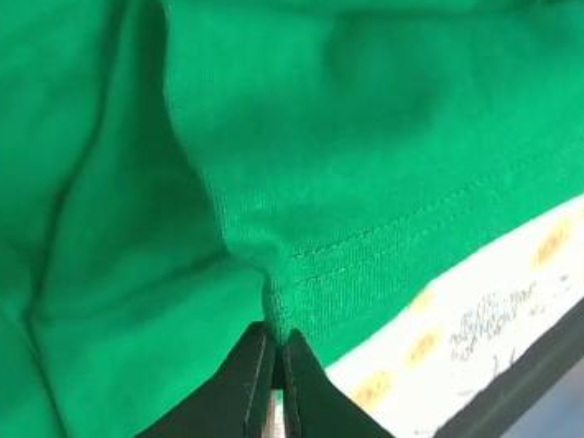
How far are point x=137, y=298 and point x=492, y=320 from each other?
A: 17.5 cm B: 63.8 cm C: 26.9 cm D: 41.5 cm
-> C
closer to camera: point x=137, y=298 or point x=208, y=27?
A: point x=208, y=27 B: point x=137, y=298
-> A
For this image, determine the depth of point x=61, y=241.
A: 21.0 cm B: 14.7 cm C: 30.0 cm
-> B
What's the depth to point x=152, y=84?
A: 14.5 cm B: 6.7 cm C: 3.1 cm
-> A
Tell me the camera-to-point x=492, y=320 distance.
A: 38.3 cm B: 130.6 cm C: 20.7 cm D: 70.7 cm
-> A
